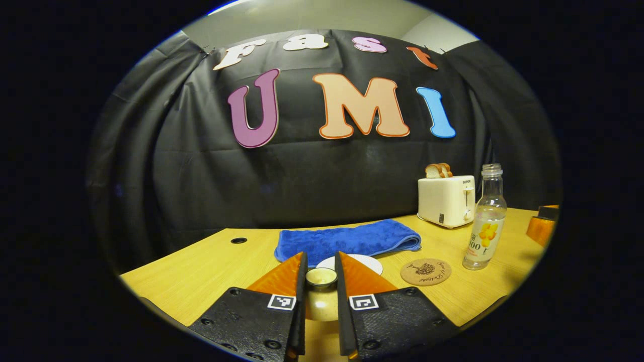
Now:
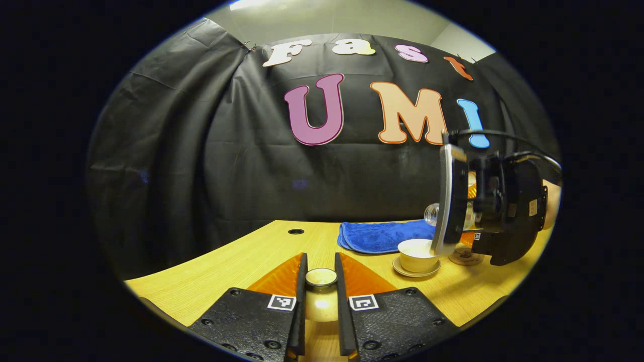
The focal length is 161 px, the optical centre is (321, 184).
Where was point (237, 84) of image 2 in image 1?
[187, 90]
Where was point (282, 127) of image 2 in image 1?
[225, 131]
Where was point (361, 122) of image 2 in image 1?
[301, 119]
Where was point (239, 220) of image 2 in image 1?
[191, 231]
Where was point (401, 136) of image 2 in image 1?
[346, 129]
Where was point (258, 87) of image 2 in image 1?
[207, 91]
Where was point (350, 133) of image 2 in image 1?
[290, 131]
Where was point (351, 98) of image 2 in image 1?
[292, 94]
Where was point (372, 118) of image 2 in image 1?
[313, 113]
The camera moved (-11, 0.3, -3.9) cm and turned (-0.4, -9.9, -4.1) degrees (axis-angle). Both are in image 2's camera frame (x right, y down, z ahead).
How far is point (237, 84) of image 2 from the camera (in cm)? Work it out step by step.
Match in image 1: (187, 90)
Lens distortion: too large to triangulate
Depth ≈ 54.8 cm
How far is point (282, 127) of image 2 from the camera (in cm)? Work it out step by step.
Match in image 1: (225, 131)
Lens distortion: too large to triangulate
Depth ≈ 62.6 cm
